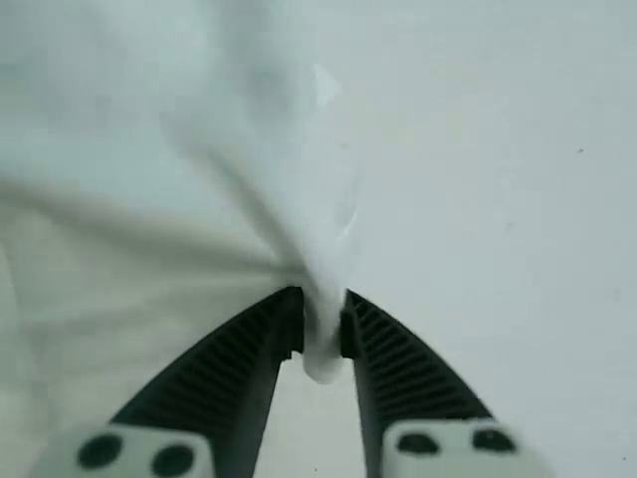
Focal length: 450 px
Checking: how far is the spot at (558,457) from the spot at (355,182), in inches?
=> 6.6 in
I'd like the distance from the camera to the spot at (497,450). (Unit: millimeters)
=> 73 mm
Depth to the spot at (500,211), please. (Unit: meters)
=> 0.189 m
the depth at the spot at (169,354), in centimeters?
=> 16.4 cm
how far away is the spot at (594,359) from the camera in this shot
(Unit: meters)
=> 0.211 m
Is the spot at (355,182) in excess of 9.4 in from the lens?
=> no
